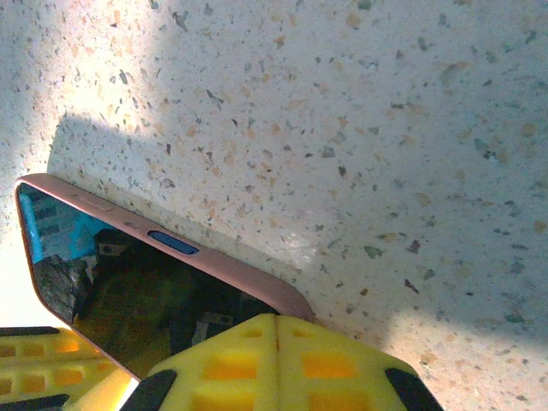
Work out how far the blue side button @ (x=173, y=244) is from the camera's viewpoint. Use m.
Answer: 0.112
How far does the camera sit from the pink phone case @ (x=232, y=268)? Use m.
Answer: 0.102
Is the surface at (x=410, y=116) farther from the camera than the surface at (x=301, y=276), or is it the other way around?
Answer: surface at (x=301, y=276)
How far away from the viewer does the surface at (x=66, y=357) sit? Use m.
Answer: 0.145
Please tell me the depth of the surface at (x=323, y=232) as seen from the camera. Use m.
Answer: 0.088
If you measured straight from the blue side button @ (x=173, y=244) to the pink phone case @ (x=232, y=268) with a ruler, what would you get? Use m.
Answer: 0.024
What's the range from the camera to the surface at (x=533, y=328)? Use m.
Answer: 0.068
